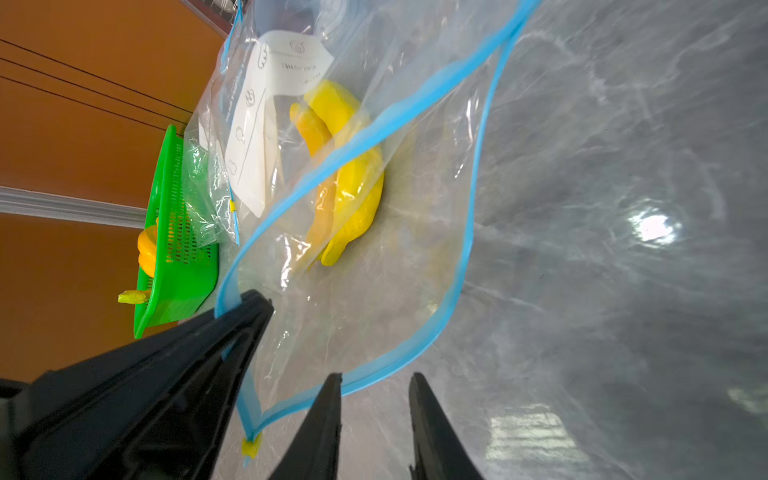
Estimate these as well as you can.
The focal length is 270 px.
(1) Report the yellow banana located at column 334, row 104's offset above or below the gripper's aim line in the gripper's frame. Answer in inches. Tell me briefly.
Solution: It's 3.1 inches up.
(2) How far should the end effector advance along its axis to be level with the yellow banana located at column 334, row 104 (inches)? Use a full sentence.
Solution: Ignoring sideways offset, the yellow banana located at column 334, row 104 is ahead of the fingertips along the gripper's axis by 6.7 inches.
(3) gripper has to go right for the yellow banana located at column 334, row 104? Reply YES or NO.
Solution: NO
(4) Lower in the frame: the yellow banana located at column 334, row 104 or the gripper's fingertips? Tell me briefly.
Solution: The gripper's fingertips are lower in the frame.
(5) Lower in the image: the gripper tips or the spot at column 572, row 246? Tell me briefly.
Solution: In the image, the gripper tips appear lower than the spot at column 572, row 246.
